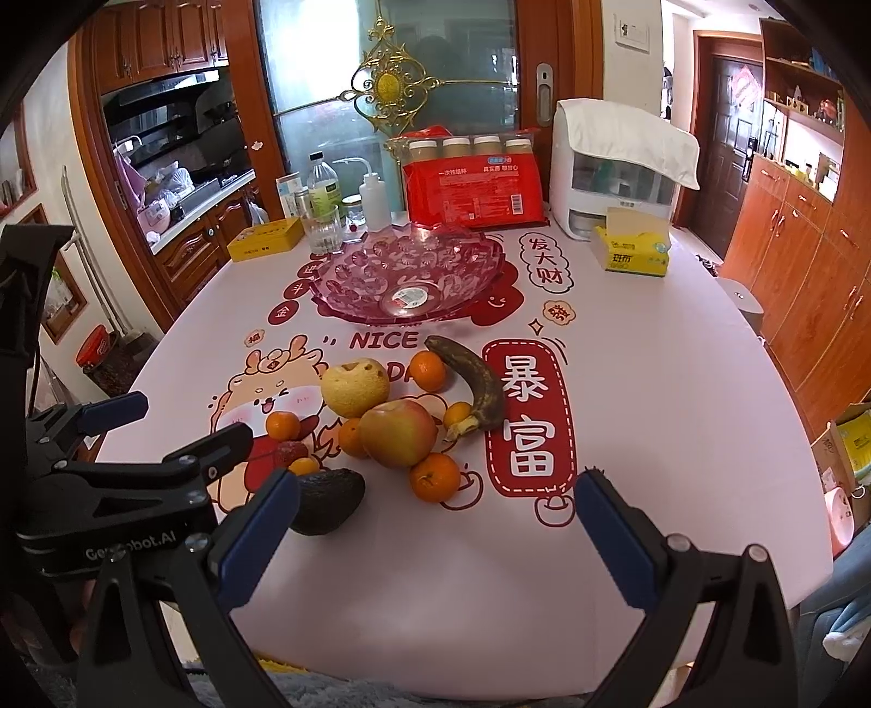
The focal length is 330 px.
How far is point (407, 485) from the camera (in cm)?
30.6
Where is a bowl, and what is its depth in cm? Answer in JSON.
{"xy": [409, 274], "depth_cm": 54.1}
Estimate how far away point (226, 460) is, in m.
0.115
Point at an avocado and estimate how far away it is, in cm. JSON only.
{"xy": [331, 495], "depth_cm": 25.5}
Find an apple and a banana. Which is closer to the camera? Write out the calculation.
Apple: at (397, 433), depth ~ 26.8 cm
Banana: at (488, 396), depth ~ 32.3 cm
Compare the depths: 26.8 < 32.3
Answer: apple
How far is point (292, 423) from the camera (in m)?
0.331
